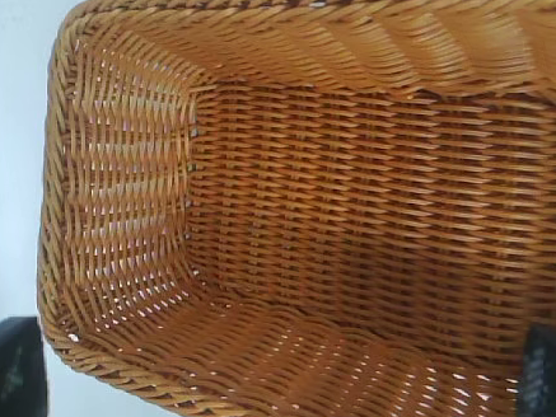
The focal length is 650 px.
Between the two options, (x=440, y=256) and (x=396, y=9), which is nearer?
(x=396, y=9)

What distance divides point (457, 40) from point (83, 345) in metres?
0.229

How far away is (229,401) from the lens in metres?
0.282

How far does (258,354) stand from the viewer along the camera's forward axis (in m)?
0.310

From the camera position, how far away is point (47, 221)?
33.0 cm

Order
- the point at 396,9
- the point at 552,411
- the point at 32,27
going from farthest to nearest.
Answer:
the point at 32,27
the point at 396,9
the point at 552,411

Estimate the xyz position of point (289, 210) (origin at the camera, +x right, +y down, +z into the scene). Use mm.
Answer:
(6, 1, 335)

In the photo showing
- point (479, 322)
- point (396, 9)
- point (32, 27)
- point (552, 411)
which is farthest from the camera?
point (32, 27)

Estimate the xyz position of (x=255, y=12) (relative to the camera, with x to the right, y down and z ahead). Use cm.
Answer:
(-0.9, -7.8, 25.2)

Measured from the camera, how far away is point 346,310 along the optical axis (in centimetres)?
31.8

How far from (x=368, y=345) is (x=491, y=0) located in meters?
0.172

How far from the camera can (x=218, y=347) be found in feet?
1.045

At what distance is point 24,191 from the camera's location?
1.587ft

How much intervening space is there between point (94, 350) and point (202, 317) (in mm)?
57

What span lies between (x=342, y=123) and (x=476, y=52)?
0.273ft

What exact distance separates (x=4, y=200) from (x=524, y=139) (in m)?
0.391

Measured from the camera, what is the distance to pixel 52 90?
32.1cm

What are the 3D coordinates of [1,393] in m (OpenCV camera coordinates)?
(-0.043, 0.029, 0.102)

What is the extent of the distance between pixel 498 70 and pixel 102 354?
225mm

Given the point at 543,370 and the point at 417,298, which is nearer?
the point at 543,370

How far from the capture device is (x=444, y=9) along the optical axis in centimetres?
20.8

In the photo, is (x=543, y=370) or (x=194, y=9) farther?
(x=194, y=9)

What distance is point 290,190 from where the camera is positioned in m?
0.335
